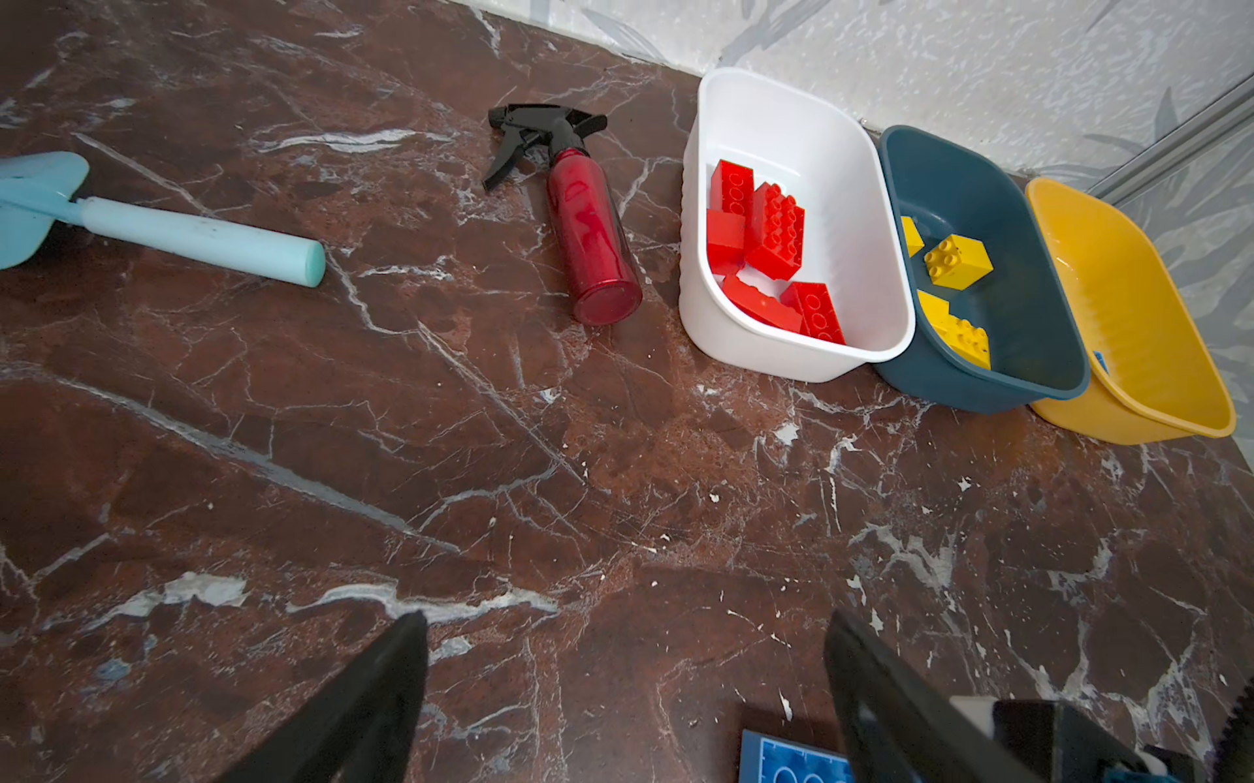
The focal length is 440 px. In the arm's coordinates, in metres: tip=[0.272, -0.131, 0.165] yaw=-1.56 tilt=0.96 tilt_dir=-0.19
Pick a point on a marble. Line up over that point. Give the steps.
Marble: pixel (289, 463)
Going straight down, the gripper lands at: (536, 633)
Gap right in the picture ≈ -0.134 m
Gap up in the picture ≈ 0.074 m
Picture right, in the arm's axes = (cos(yaw), sin(yaw)) = (cos(-1.56), sin(-1.56)) = (0.011, -1.000)
Picture up, in the arm's axes = (-sin(yaw), cos(yaw)) = (1.000, 0.011)
Move = gap right × picture right + gap up × picture up = -0.134 × (0.011, -1.000) + 0.074 × (1.000, 0.011) = (0.073, 0.135) m
New position = tip + move = (0.272, -0.131) + (0.073, 0.135) = (0.345, 0.004) m
Distance to move = √(0.073² + 0.135²) = 0.153 m
Lined up already (within 0.02 m)? 0.153 ≥ 0.02, so no
